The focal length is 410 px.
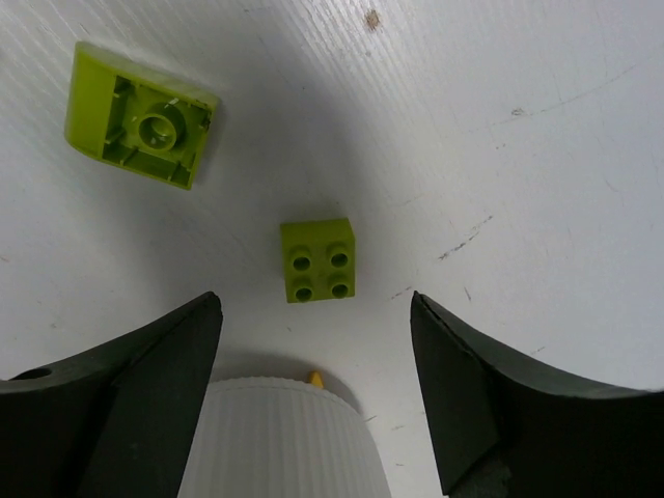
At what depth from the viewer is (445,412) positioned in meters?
0.105

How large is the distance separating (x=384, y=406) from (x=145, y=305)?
0.160 meters

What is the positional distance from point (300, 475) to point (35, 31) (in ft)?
0.618

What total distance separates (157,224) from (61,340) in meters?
0.086

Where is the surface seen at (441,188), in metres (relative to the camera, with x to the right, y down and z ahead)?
(0.050, -0.031, 0.186)

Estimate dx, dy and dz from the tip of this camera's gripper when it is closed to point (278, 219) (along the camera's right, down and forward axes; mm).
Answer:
(-18, -33, 33)

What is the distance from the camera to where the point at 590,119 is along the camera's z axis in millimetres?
177

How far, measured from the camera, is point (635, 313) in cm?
25.2

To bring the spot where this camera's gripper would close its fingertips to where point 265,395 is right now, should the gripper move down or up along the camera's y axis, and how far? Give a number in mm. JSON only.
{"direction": "down", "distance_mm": 52}

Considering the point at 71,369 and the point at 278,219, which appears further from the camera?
the point at 278,219

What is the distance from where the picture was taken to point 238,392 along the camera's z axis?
19.8 centimetres

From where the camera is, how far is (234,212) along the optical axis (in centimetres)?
17.8

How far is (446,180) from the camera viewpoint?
184 millimetres

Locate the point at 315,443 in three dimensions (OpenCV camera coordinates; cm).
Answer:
(-0.7, 8.5, 18.3)

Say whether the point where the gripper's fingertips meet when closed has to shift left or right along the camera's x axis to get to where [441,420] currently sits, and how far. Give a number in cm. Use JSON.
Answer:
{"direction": "right", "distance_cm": 3.6}

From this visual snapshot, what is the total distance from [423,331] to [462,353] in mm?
37

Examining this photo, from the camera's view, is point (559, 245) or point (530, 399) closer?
point (530, 399)

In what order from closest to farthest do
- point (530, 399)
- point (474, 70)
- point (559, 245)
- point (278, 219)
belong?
1. point (530, 399)
2. point (474, 70)
3. point (278, 219)
4. point (559, 245)

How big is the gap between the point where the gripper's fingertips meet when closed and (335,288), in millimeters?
36

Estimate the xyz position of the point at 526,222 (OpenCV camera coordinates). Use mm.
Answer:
(97, -16, 202)

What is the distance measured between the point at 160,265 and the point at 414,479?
0.262 m

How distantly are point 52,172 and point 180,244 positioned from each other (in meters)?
0.056

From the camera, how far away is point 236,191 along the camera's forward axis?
173mm

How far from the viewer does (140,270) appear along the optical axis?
18.6 cm

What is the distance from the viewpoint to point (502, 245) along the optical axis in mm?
208

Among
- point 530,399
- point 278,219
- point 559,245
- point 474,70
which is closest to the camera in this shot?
point 530,399

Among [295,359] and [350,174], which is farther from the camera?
[295,359]
